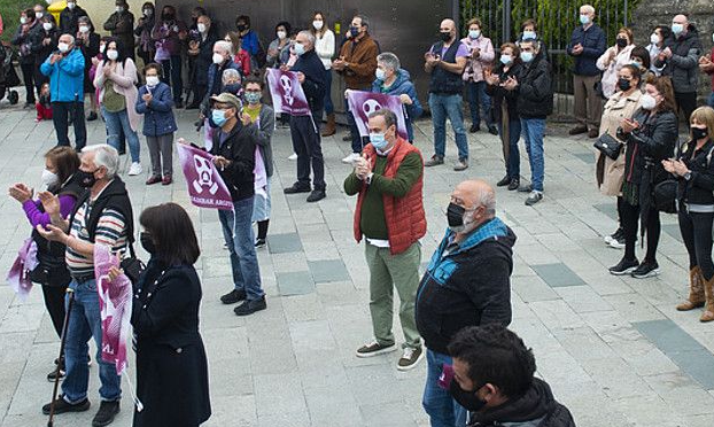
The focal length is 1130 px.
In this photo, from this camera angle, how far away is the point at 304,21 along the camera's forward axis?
17.4 m

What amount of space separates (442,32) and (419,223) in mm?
7356

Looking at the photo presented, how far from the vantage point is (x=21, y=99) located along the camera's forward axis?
67.5ft

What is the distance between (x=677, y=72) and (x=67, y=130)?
7.83 meters

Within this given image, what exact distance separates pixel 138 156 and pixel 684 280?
24.2ft

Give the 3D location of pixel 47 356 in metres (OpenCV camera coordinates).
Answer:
(-2.23, 1.02, 8.29)

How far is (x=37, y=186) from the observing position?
13779 millimetres

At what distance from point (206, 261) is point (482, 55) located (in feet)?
18.6

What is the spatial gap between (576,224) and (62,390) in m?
5.79

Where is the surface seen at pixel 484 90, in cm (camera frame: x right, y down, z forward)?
(179, -173, 1565)

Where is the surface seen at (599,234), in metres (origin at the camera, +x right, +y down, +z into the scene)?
(2.36, 0.20, 10.97)

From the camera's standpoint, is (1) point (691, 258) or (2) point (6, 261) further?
(2) point (6, 261)

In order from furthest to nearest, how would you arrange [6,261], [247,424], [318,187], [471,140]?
1. [471,140]
2. [318,187]
3. [6,261]
4. [247,424]

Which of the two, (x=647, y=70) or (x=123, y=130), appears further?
(x=123, y=130)

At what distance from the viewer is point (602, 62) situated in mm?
13725

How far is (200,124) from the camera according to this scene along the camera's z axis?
49.6 feet

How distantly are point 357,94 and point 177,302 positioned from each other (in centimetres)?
610

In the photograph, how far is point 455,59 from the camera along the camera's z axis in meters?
14.1

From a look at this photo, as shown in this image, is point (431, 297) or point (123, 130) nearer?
point (431, 297)

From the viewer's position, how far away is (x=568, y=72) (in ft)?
54.4

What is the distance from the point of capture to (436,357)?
597cm

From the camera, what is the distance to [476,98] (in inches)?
622

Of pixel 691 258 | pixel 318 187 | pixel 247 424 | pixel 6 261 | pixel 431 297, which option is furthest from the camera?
pixel 318 187
